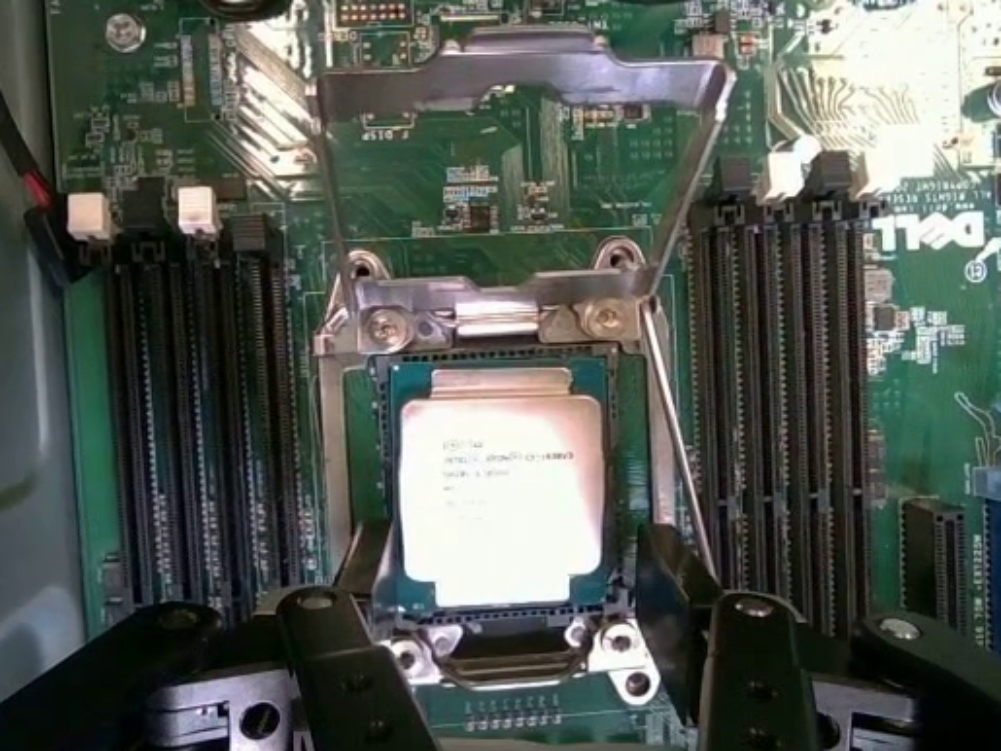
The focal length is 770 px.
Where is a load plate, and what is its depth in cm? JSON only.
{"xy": [521, 74], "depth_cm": 10.5}
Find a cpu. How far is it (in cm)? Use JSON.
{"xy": [498, 493], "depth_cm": 15.9}
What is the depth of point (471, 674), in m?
0.163
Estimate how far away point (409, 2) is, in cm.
16.3
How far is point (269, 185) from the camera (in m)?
0.162
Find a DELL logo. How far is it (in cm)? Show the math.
Position in the image: (928, 230)
Edges: (879, 233), (984, 229)
Size in pixels = sqrt((984 - 879)^2 + (233 - 229)^2) = 105 px
Actual size: about 2.5 cm
Distance from the camera = focal length * actual size / size in pixels = 770 * 2.5 / 105 = 18.3 cm
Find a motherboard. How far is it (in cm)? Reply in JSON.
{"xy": [477, 181], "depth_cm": 16.5}
